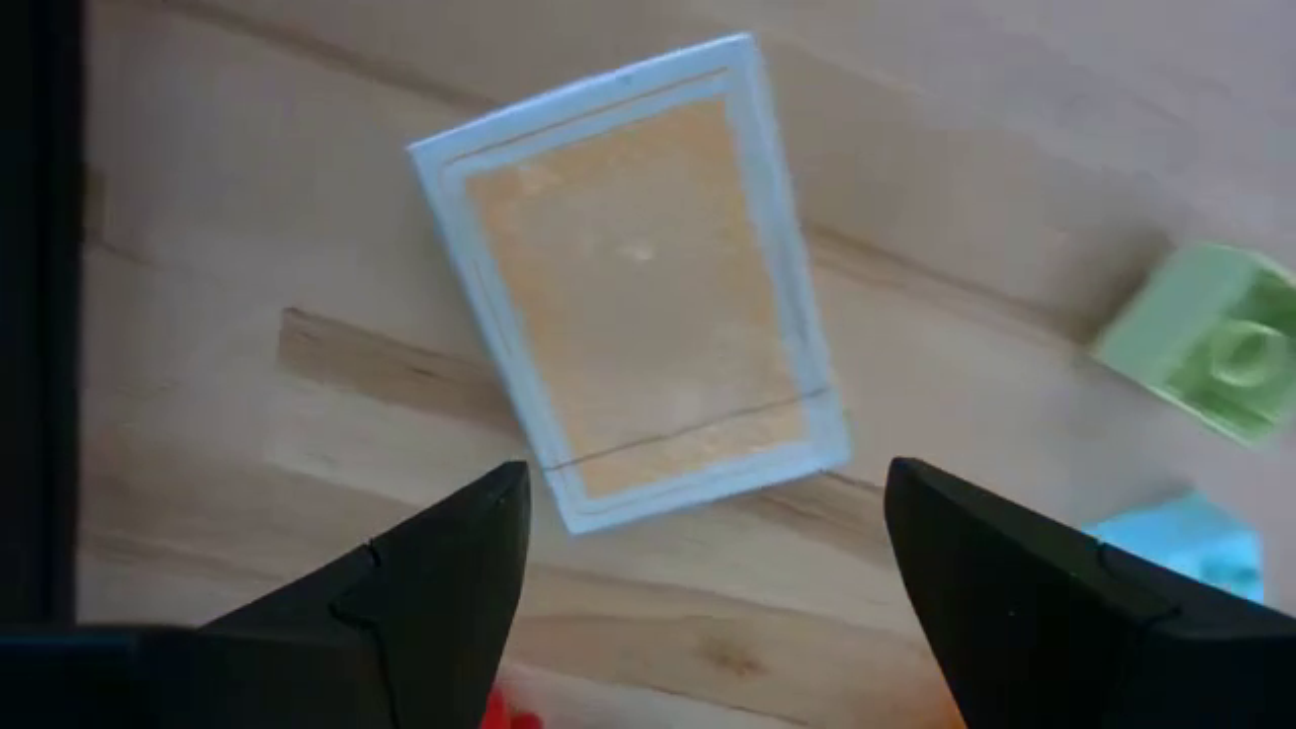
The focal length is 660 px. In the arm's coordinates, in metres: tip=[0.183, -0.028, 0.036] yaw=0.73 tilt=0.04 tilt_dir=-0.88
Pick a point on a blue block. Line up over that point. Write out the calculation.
Blue block: at (1185, 535)
Where the gripper would land: (702, 403)
Error right in the image ≈ 0.120 m
Error up in the image ≈ -0.039 m
Image right, in the arm's axes = (cos(yaw), sin(yaw)) = (cos(0.73), sin(0.73)) = (0.745, 0.667)
Image up, in the arm's axes = (-sin(yaw), cos(yaw)) = (-0.667, 0.745)
Move = error right × image right + error up × image up = 0.120 × (0.745, 0.667) + (-0.039) × (-0.667, 0.745) = (0.115, 0.051) m
Goal = tip + move = (0.183, -0.028) + (0.115, 0.051) = (0.298, 0.023) m
Distance to move = √(0.115² + 0.051²) = 0.126 m
Lined up before moving (within 0.02 m)? 0.126 ≥ 0.02, so no
